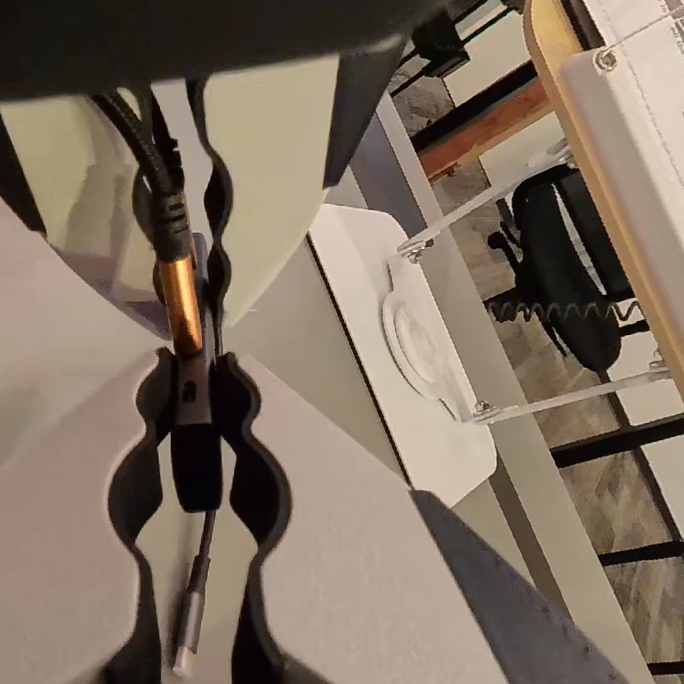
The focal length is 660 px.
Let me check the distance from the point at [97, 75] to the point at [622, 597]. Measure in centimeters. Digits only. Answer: 373.9
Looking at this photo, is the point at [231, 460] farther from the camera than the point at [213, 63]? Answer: yes
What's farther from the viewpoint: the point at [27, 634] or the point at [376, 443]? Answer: point at [376, 443]
